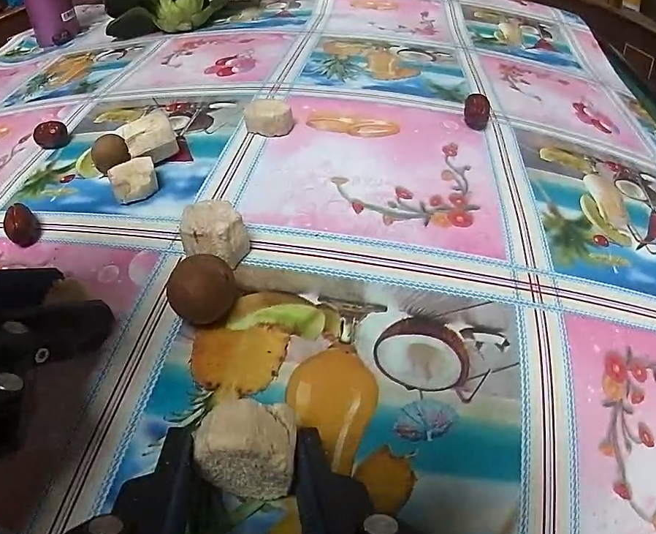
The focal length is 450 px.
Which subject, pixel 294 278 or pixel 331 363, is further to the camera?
pixel 294 278

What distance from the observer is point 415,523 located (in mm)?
109

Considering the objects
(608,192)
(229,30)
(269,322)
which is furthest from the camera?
(229,30)

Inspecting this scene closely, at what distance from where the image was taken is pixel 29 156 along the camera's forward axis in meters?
0.250

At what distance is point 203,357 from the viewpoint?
146 millimetres

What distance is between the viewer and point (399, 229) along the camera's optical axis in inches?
7.64

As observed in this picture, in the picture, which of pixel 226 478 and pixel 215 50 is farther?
pixel 215 50

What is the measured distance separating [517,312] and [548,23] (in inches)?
18.35

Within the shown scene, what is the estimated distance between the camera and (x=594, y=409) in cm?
13.5

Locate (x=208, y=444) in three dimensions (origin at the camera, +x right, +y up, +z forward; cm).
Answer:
(-2.8, -4.3, 10.0)

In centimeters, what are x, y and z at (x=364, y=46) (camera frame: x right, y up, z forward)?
(3.9, 19.4, 36.3)

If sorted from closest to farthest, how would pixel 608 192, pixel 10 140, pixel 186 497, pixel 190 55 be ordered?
pixel 186 497 < pixel 608 192 < pixel 10 140 < pixel 190 55

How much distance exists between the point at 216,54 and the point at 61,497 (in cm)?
35.7

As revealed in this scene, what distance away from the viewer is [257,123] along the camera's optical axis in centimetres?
24.1

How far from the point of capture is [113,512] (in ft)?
0.232

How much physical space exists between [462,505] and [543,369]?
60 millimetres

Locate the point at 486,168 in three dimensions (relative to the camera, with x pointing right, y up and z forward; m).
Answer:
(0.087, 0.055, 0.232)

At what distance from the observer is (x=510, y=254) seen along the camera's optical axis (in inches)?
7.33

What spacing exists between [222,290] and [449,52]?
33.5cm

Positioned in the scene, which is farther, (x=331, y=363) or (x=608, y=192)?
(x=608, y=192)

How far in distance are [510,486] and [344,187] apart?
0.486 ft

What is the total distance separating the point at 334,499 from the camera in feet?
0.274

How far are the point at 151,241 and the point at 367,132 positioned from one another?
13.6cm
